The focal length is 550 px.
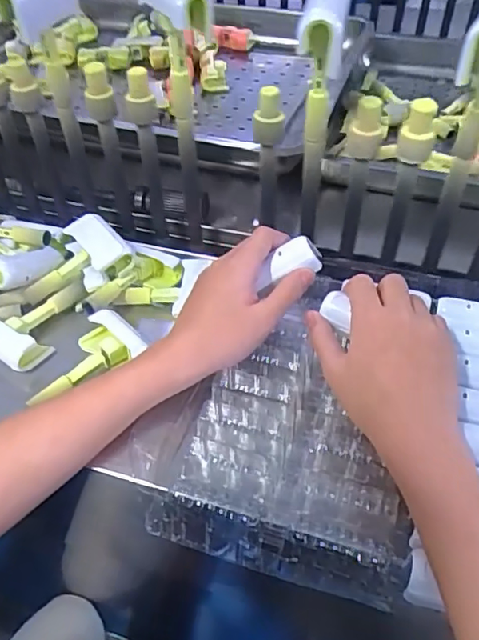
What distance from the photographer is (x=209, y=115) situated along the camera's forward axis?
0.671 metres

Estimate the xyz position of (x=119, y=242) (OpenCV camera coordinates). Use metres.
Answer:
(-0.109, -0.070, 0.496)

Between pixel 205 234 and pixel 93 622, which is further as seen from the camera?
pixel 93 622

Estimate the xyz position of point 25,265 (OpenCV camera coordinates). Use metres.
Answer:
(-0.196, -0.050, 0.495)

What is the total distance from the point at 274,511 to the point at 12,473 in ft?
0.592

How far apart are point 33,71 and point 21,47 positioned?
0.069 feet

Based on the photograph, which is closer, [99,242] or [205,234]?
[99,242]

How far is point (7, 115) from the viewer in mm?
491

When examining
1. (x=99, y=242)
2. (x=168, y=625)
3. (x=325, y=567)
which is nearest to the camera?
(x=325, y=567)

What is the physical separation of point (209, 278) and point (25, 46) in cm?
23.1

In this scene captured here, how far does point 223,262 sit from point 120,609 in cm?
86.0

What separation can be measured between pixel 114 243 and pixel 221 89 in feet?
1.054

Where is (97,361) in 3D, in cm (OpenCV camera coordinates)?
(-11.7, 3.4, 44.9)

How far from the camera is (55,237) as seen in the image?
543 mm

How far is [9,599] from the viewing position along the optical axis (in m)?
1.025

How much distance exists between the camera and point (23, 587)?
1022 millimetres

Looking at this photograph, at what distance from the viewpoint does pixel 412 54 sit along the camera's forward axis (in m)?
0.791

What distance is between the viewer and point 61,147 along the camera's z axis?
1.651 feet

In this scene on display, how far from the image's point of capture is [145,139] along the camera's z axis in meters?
0.471

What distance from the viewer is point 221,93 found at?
0.697 m

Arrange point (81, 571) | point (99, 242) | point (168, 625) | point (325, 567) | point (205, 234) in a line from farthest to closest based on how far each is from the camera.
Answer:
point (168, 625) → point (81, 571) → point (205, 234) → point (99, 242) → point (325, 567)

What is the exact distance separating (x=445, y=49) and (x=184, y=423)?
0.671 m
